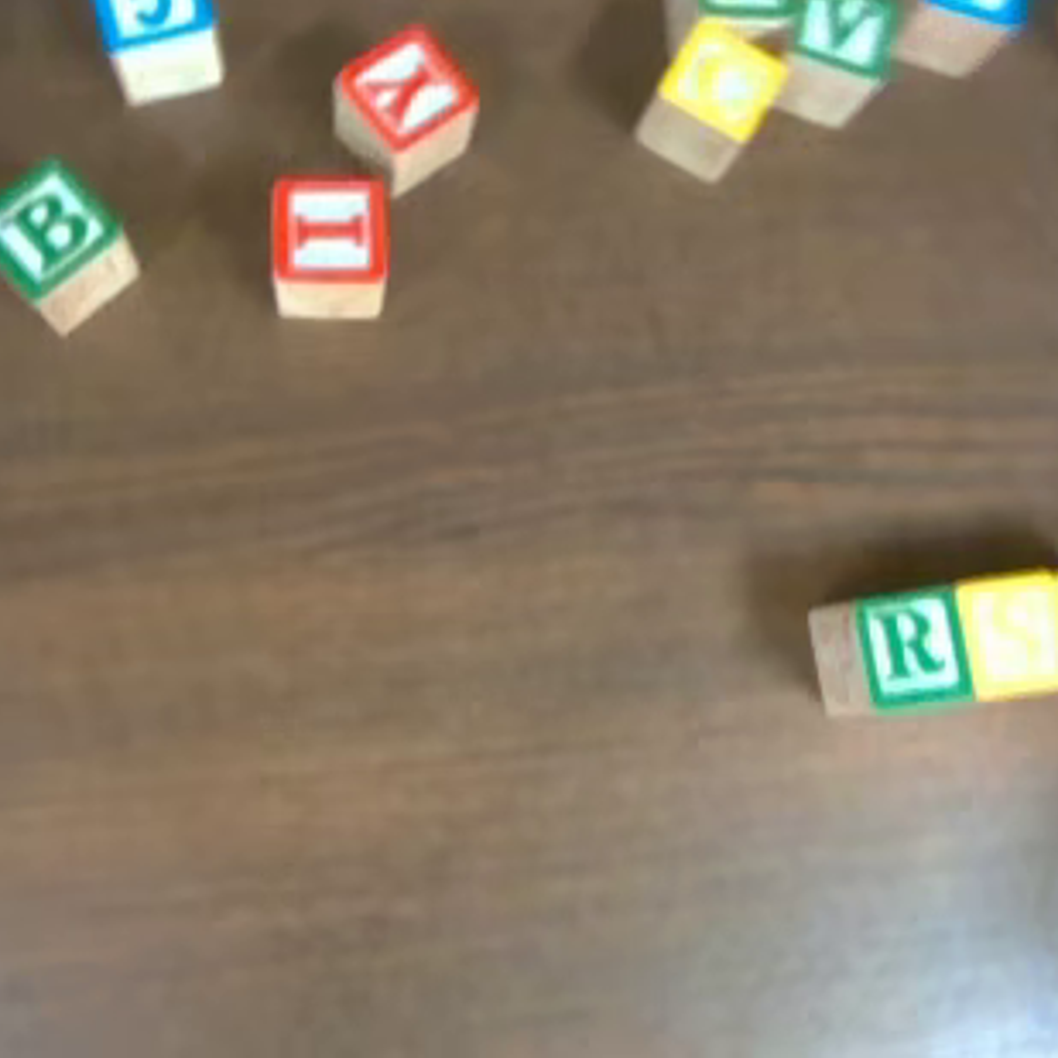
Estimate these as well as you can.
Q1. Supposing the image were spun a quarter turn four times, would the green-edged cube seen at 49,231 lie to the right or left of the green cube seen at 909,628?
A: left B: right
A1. A: left

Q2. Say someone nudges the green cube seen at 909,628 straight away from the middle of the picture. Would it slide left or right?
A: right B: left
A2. A: right

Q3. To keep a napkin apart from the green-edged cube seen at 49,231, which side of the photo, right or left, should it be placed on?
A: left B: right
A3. B: right

